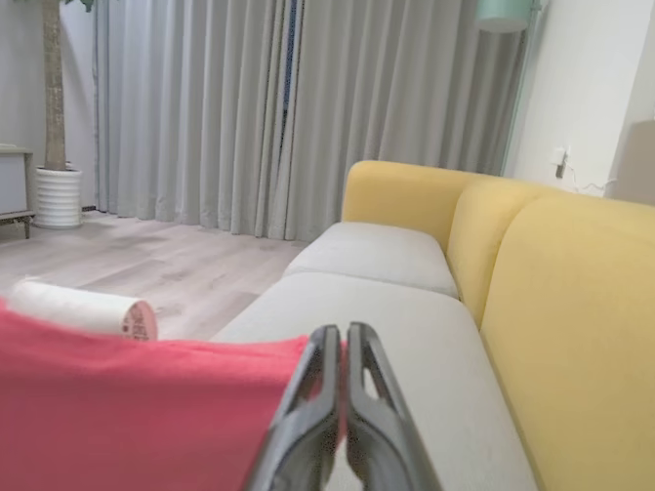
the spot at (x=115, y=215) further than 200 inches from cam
Nope
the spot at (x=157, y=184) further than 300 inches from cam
Nope
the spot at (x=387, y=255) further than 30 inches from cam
Yep
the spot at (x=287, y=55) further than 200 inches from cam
Nope
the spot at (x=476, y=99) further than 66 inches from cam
Yep
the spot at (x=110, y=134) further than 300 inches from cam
Nope
